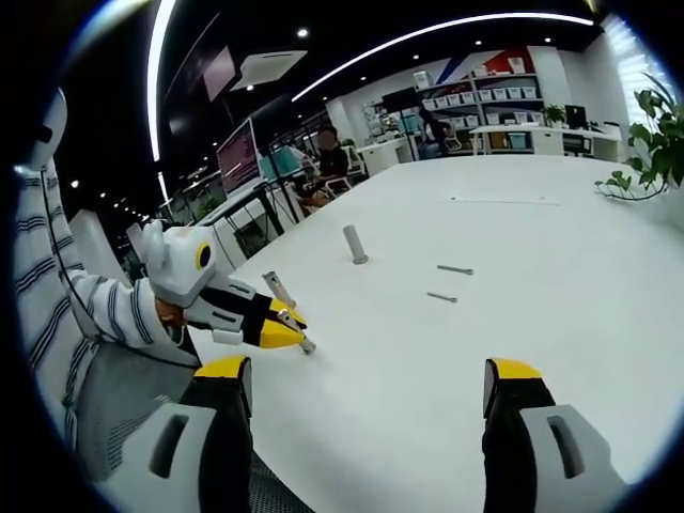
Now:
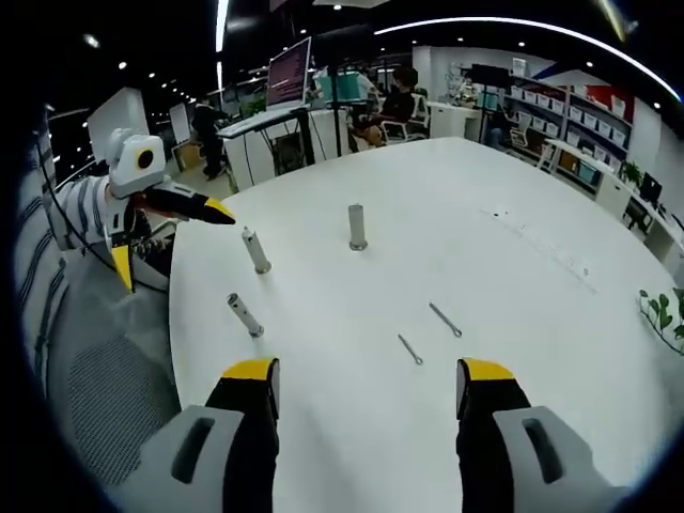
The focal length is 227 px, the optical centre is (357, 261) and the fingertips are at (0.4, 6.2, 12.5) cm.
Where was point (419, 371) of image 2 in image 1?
[457, 306]
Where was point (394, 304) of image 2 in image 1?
[412, 278]
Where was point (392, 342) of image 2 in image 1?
[425, 299]
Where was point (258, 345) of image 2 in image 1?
[314, 358]
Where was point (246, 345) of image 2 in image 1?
[304, 364]
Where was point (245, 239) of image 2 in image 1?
[267, 280]
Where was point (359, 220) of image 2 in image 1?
[355, 238]
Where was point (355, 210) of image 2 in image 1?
[349, 230]
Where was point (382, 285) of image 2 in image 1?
[395, 273]
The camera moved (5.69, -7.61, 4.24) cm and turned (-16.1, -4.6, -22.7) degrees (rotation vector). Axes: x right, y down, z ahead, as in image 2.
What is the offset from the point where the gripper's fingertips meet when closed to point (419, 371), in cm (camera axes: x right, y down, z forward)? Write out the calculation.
Match in image 1: (457, 306)
Lens distortion: large, but it mostly cancels out here
Without the rotation = (457, 306) rotated by (16.1, 4.6, 22.7) degrees = (462, 282)
Shift in y = 282 - 371 = -89 px
Pixels from centre = 282 - 261 = 21 px
Depth = (focal length × move down - pixels from centre × move ahead) / shift = (227 × (-7.61) - 21 × 4.24) / (-89) = (-1727.47 - 89.04) / (-89) = -1816.51 / (-89) = 20.4 cm
Right of the camera ≈ 6.3 cm
Down from the camera ≈ 11.1 cm
From the fingertips = (right, down, depth) - fingertips = (6.3, 11.1, 20.4) - (0.4, 6.2, 12.5) = (5.9, 4.9, 7.9) cm
If I closed now, would that point be between the fingertips? no
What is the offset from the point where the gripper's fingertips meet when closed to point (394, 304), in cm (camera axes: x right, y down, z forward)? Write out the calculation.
Match in image 1: (412, 278)
Lens distortion: small
Without the rotation = (412, 278) rotated by (16.1, 4.6, 22.7) degrees = (433, 239)
Shift in y = 239 - 304 = -65 px
Pixels from centre = 239 - 261 = -22 px
Depth = (focal length × move down - pixels from centre × move ahead) / shift = (227 × (-7.61) - (-22) × 4.24) / (-65) = (-1727.47 - (-93.28)) / (-65) = -1634.19 / (-65) = 25.1 cm
Right of the camera ≈ 4.3 cm
Down from the camera ≈ 4.8 cm
From the fingertips = (right, down, depth) - fingertips = (4.3, 4.8, 25.1) - (0.4, 6.2, 12.5) = (3.9, -1.4, 12.6) cm
If I closed now, would that point be between the fingertips? no
